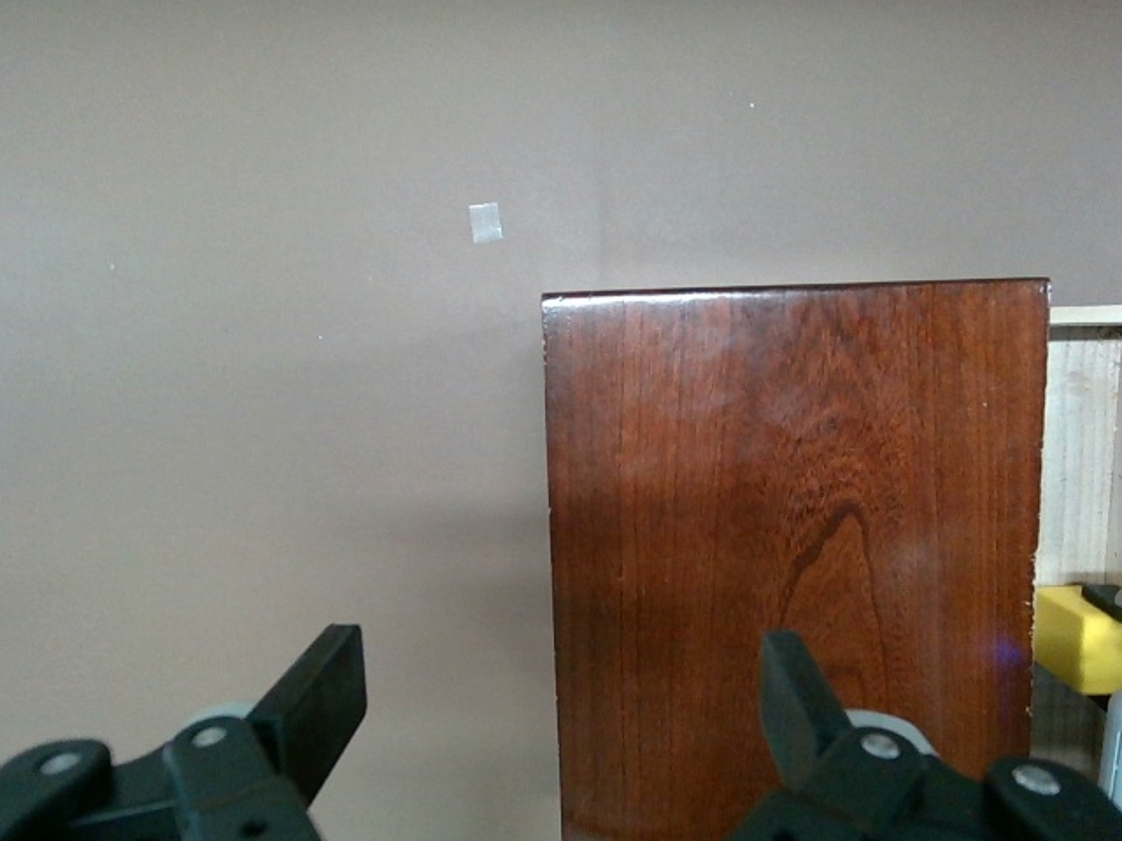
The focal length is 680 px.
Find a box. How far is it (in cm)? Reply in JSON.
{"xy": [788, 524], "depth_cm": 35.6}
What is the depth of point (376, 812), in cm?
61.2
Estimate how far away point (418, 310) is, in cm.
55.9
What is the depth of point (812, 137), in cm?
53.1
